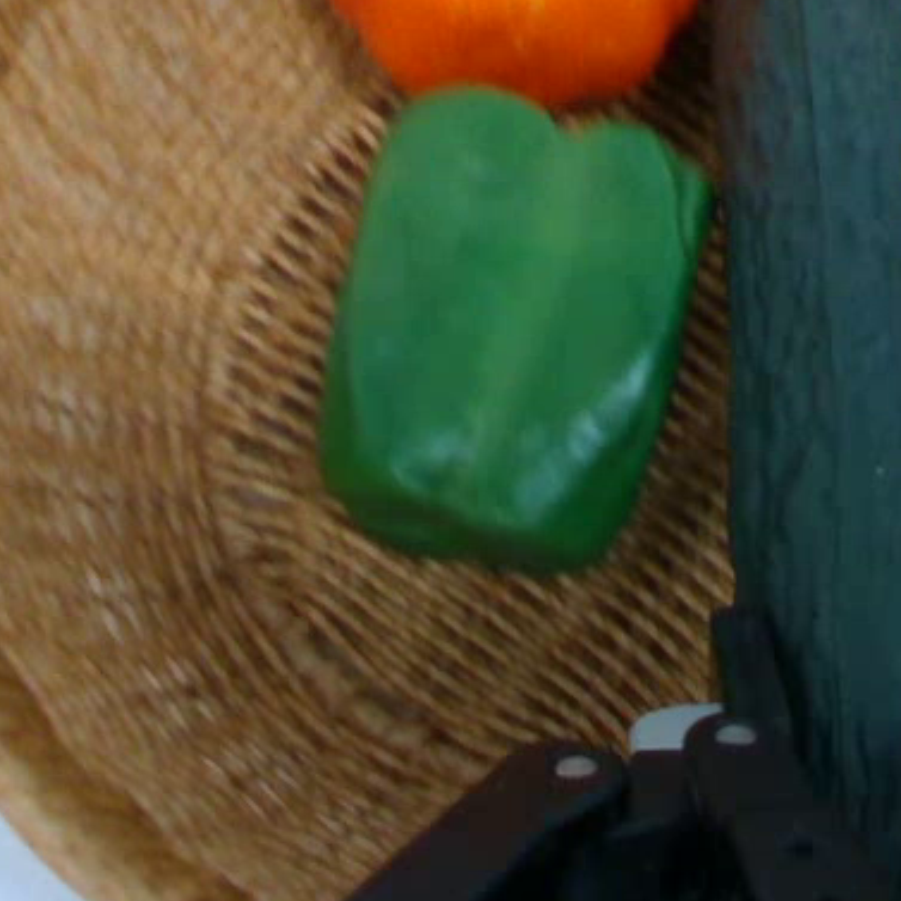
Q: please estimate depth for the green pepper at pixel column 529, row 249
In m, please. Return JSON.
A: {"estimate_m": 0.245}
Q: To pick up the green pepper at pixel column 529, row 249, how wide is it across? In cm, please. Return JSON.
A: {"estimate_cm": 5.8}
